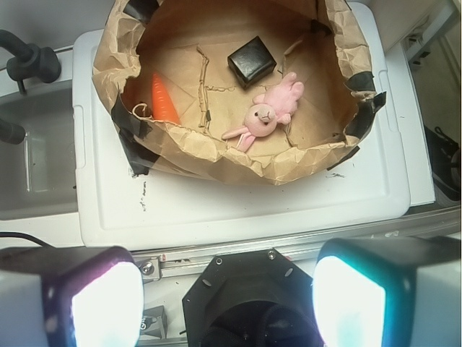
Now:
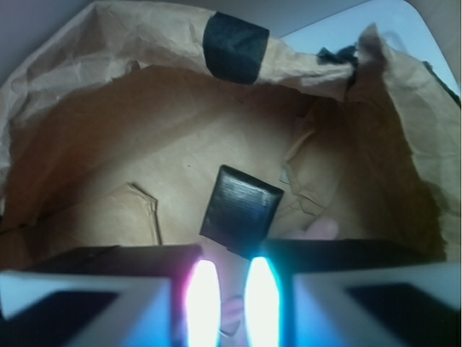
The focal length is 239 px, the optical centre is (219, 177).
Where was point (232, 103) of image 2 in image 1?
[264, 26]
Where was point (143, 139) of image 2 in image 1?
[213, 26]
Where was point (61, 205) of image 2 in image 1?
[152, 46]
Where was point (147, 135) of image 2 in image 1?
[216, 25]
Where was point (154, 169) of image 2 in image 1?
[213, 43]
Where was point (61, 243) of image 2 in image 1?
[143, 66]
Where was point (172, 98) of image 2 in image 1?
[236, 12]
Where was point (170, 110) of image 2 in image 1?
[232, 17]
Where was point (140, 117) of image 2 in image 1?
[217, 13]
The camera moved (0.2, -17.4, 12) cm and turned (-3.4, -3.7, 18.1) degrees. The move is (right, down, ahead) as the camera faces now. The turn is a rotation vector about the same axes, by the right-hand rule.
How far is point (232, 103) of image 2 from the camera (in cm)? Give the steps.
In image 1: (264, 26)
Lens distortion: too large to triangulate
Depth ≈ 16.6 cm
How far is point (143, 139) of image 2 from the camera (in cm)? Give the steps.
In image 1: (213, 26)
Lens distortion: small
Corrected for the turn = (213, 26) rotated by (3.4, 3.7, -18.1) degrees = (178, 14)
Disparity in y = 14 − 139 = -125 px
Pixels from centre = 14 − 177 = -163 px
Depth = (focal length × move down − pixels from centre × move ahead) ÷ disparity = (239 × (-17.4) − (-163) × 12) ÷ (-125) = (-4158.6 − (-1956)) ÷ (-125) = -2202.6 ÷ (-125) = 17.6 cm
